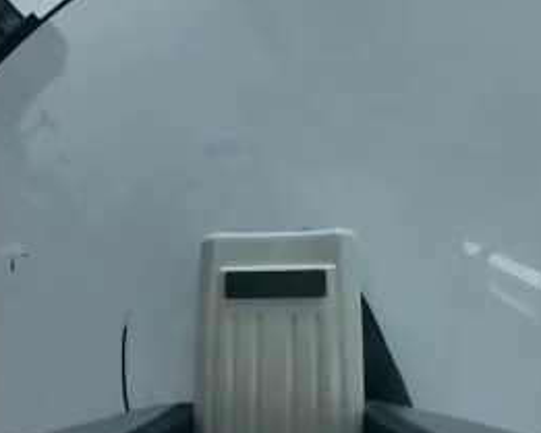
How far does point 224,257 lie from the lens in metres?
0.100

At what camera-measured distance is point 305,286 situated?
9.4 centimetres

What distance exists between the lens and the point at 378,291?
0.121 meters

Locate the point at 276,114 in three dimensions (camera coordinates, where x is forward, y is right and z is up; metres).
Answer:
(0.172, 0.003, 0.056)

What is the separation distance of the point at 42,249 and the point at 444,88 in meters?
0.258

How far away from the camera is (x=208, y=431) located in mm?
79

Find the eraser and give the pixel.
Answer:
[276, 405]

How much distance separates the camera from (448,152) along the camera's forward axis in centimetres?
13.9

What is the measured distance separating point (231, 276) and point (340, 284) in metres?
0.035

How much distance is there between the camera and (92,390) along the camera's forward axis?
0.429 ft

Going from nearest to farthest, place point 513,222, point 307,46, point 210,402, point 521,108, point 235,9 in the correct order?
1. point 210,402
2. point 513,222
3. point 521,108
4. point 307,46
5. point 235,9

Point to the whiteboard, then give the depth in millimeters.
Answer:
[496,123], 139 millimeters

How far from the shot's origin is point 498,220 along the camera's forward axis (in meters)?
0.119

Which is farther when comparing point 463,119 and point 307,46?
point 307,46

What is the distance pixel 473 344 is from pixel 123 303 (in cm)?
16.1

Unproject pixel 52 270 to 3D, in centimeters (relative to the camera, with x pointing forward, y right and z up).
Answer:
(16.8, -13.3, -3.0)

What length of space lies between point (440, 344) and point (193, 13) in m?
0.292

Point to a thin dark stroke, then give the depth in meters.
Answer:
(125, 386), 0.128 meters

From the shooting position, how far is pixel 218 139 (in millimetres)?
175

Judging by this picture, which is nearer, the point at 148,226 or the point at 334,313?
the point at 334,313
